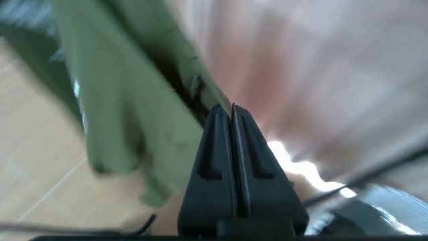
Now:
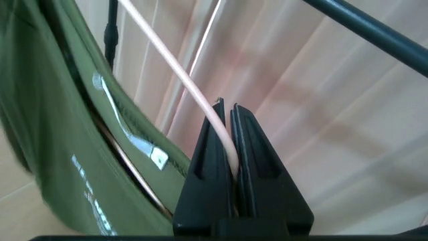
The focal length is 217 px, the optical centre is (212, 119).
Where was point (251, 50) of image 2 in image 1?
out of view
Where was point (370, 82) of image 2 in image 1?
out of view
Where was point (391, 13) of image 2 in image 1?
out of view
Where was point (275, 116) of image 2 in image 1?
[314, 17]
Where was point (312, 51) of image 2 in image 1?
out of view
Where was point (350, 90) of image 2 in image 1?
out of view
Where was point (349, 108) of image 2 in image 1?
out of view
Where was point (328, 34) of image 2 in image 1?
out of view
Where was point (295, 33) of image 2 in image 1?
out of view
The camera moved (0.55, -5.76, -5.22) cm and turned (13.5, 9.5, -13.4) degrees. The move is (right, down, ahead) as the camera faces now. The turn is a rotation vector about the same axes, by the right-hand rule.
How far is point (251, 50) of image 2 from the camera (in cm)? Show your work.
Same point in image 1: out of view, so can't triangulate
Depth by eye ≈ 62.3 cm
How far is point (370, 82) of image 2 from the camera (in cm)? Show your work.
Same point in image 1: out of view, so can't triangulate
Depth by eye ≈ 52.7 cm
